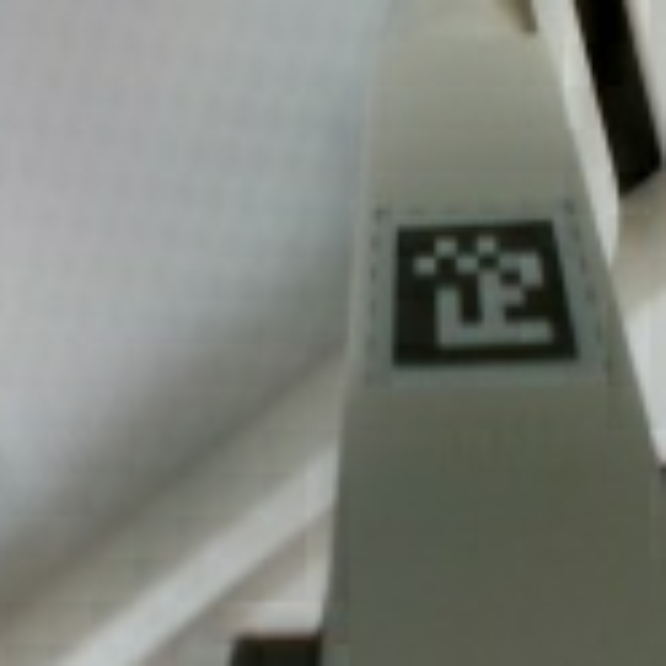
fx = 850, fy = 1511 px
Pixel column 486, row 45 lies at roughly 12.8 cm from the camera.
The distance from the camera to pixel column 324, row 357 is 19.1 cm.
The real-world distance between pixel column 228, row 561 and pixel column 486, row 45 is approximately 8.7 cm.
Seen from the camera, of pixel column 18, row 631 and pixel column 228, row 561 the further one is pixel column 18, row 631.
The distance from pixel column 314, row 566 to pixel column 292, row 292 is 3.4 cm.
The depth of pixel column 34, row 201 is 19.2 cm.
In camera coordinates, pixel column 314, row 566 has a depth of 17.8 cm.
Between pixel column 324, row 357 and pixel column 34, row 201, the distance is 6.4 cm.
